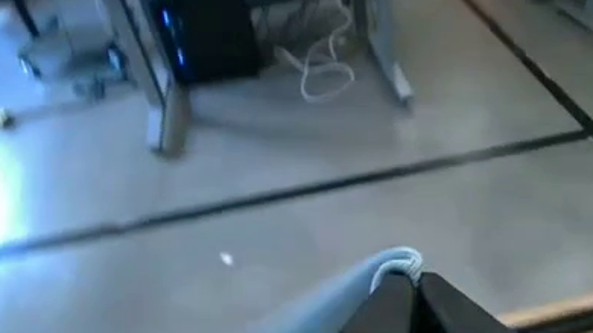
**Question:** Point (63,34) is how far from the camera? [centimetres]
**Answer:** 354 cm.

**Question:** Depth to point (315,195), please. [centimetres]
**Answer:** 205 cm.

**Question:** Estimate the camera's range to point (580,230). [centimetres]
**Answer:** 163 cm.

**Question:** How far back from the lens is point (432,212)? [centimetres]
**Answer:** 185 cm.

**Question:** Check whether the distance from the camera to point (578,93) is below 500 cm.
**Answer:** Yes.

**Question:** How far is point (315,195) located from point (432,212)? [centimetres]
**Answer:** 49 cm.

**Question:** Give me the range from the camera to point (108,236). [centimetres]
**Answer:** 209 cm.

